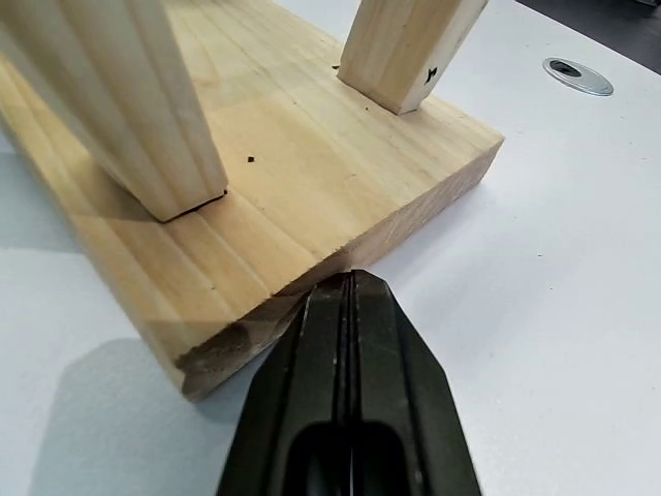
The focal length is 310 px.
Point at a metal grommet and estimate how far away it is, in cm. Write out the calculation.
Location: (570, 72)
Endpoints: (543, 61), (612, 91)
Size in the image = sqrt((612 - 543)^2 + (91 - 61)^2) = 75 px
Real size: about 6.5 cm
Distance from the camera = focal length * real size / size in the image = 310 * 6.5 / 75 = 26.9 cm
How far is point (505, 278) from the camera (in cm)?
12.9
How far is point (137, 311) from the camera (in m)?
0.070
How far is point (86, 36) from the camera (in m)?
0.054
